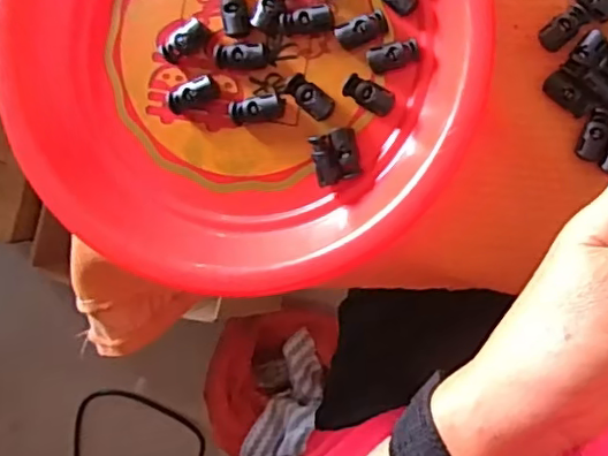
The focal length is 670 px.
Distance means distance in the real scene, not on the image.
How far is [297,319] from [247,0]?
0.555m

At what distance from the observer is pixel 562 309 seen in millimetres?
241

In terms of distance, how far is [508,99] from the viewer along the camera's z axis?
1.111 ft

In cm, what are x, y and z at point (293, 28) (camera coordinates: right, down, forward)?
(-0.4, -10.6, 34.7)

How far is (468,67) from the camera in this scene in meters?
0.316

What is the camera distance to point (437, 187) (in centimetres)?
32.5

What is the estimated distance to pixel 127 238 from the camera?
367 millimetres

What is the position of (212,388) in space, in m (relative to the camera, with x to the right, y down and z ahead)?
(-0.109, 0.203, 0.912)

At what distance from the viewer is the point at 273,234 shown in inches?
14.09

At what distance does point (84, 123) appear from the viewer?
0.397 m

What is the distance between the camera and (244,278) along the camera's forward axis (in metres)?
0.349

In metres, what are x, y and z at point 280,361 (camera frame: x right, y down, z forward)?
(-0.023, 0.165, 0.881)

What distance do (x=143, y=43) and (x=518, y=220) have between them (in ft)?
0.750

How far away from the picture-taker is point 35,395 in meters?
1.155

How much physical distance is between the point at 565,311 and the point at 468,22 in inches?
6.09

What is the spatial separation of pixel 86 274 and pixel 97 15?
15.3cm

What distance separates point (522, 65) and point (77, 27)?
0.249 m
